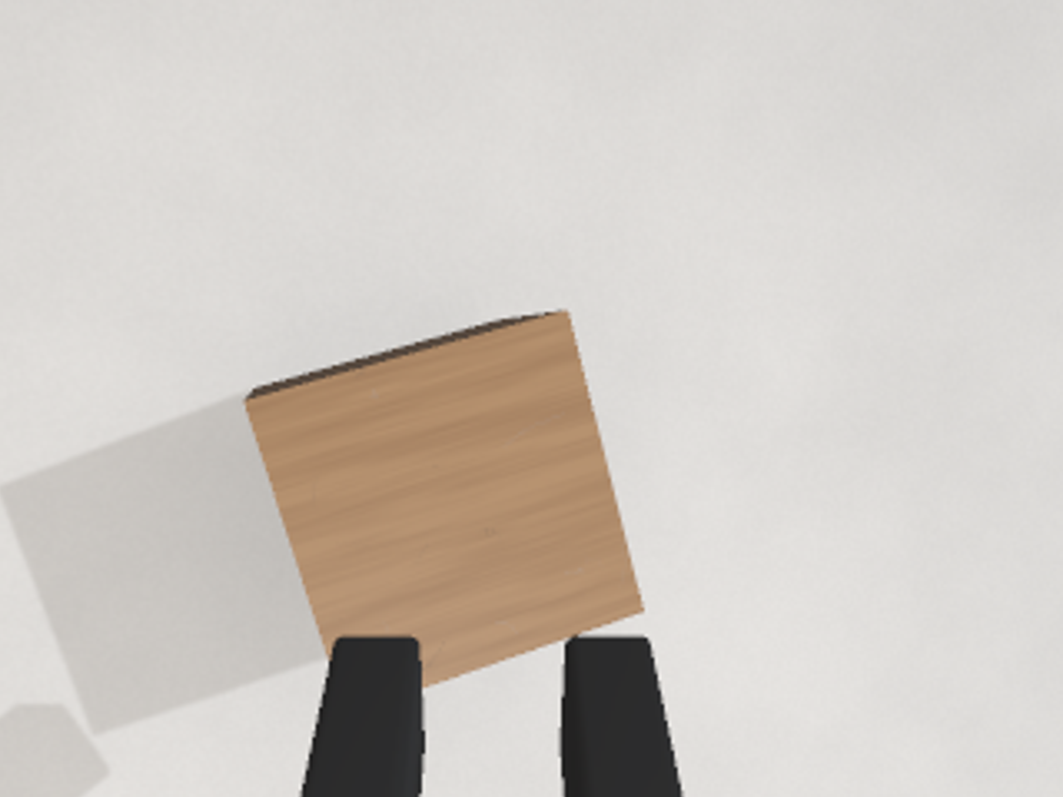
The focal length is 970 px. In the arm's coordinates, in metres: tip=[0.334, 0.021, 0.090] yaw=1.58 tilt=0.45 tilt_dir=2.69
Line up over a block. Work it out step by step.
Block: at (450, 493)
Going straight down, the gripper lands at: (447, 619)
Gap right in the picture ≈ 0.000 m
Gap up in the picture ≈ 0.013 m
Picture right, in the arm's axes = (cos(yaw), sin(yaw)) = (cos(1.58), sin(1.58)) = (-0.009, 1.000)
Picture up, in the arm's axes = (-sin(yaw), cos(yaw)) = (-1.000, -0.009)
Move = gap right × picture right + gap up × picture up = 0.000 × (-0.009, 1.000) + 0.013 × (-1.000, -0.009) = (-0.013, 0.000) m
Target = tip + move = (0.334, 0.021) + (-0.013, 0.000) = (0.321, 0.021) m
Distance to move = √((-0.013)² + 0.000²) = 0.013 m
Lined up before the move (within 0.02 m)? 0.013 < 0.02, so yes
